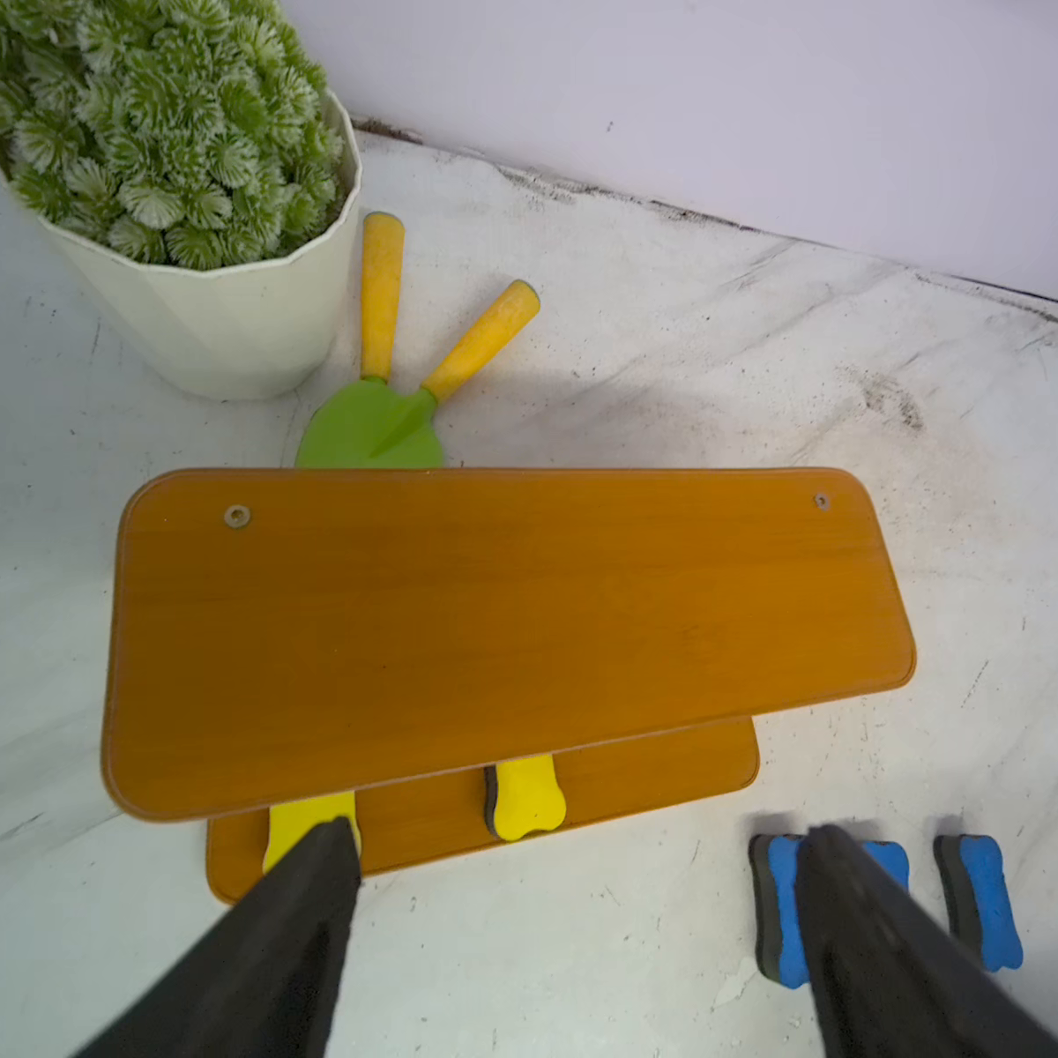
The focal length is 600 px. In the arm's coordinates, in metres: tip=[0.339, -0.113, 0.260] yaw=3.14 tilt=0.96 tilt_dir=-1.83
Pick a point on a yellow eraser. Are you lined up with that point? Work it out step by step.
Yellow eraser: at (525, 799)
Going straight down, the gripper lands at: (422, 836)
Offset right in the image ≈ 0.046 m
Offset up in the image ≈ 0.016 m
Image right, in the arm's axes = (cos(yaw), sin(yaw)) = (cos(3.14), sin(3.14)) = (-1.000, 0.002)
Image up, in the arm's axes = (-sin(yaw), cos(yaw)) = (-0.002, -1.000)
Move = offset right * image right + offset up * image up = 0.046 * (-1.000, 0.002) + 0.016 * (-0.002, -1.000) = (-0.046, -0.016) m
Goal = tip + move = (0.339, -0.113) + (-0.046, -0.016) = (0.293, -0.129) m
Length of the move = sqrt((-0.046)^2 + (-0.016)^2) = 0.049 m
Lined up (within 0.02 m)? 0.049 >= 0.02, so no
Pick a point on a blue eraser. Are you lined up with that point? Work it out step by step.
Blue eraser: at (771, 850)
Going straight down, the gripper lands at: (422, 836)
Offset right in the image ≈ 0.197 m
Offset up in the image ≈ -0.008 m
Image right, in the arm's axes = (cos(yaw), sin(yaw)) = (cos(3.14), sin(3.14)) = (-1.000, 0.002)
Image up, in the arm's axes = (-sin(yaw), cos(yaw)) = (-0.002, -1.000)
Move = offset right * image right + offset up * image up = 0.197 * (-1.000, 0.002) + (-0.008) * (-0.002, -1.000) = (-0.197, 0.008) m
Goal = tip + move = (0.339, -0.113) + (-0.197, 0.008) = (0.142, -0.105) m
Length of the move = sqrt((-0.197)^2 + 0.008^2) = 0.197 m
Lined up (within 0.02 m)? 0.197 >= 0.02, so no
